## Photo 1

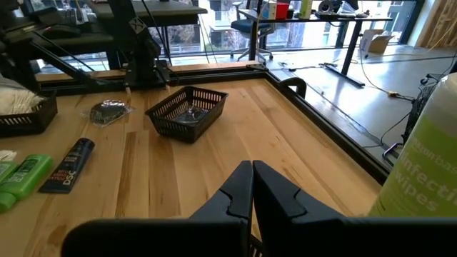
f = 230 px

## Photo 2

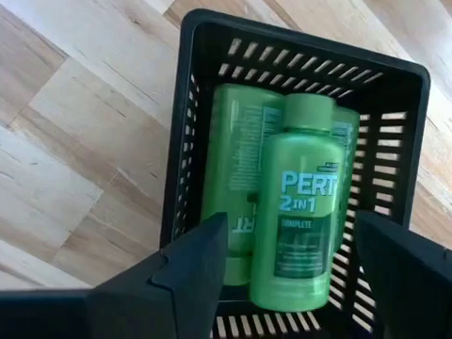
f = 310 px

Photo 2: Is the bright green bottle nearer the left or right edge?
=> right
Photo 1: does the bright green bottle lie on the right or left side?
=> left
